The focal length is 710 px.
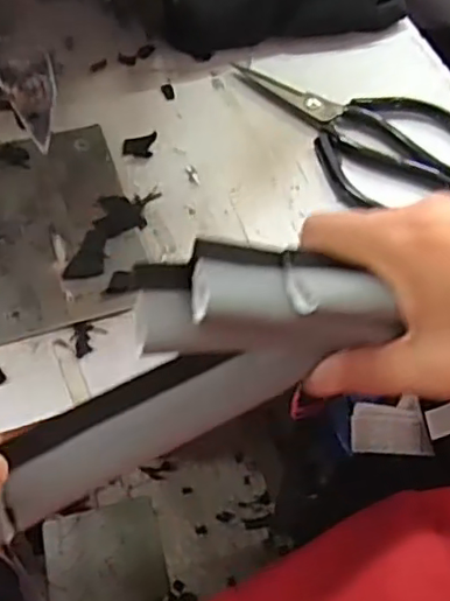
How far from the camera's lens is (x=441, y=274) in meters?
0.258

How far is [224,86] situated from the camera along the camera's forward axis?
0.490 m

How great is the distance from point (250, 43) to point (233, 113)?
0.222 ft

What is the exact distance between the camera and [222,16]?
19.20 inches

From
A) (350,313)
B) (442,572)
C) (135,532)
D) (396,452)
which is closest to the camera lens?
(350,313)

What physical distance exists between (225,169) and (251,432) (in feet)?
2.228

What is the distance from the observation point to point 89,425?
0.937 ft

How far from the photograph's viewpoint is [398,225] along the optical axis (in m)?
0.262

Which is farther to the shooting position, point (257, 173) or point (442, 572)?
point (442, 572)

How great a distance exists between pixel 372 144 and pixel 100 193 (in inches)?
7.21

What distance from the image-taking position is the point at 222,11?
48.5 centimetres

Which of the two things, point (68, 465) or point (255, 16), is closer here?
point (68, 465)

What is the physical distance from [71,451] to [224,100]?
28.6 centimetres

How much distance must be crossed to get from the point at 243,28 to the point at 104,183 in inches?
6.36

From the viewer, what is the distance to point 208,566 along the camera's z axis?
0.994 metres

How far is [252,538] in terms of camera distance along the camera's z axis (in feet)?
3.335

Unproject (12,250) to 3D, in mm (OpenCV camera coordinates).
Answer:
(-122, -29, 408)

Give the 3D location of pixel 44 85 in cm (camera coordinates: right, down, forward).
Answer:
(-7.0, -8.3, 27.2)

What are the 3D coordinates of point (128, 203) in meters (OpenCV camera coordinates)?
(-0.058, -0.058, 0.427)

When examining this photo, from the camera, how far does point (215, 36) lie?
0.497m

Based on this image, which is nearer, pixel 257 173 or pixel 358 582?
pixel 257 173

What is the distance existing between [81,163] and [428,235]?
0.255 meters

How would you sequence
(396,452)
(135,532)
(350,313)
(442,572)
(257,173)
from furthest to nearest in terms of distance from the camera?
(135,532) → (396,452) → (442,572) → (257,173) → (350,313)
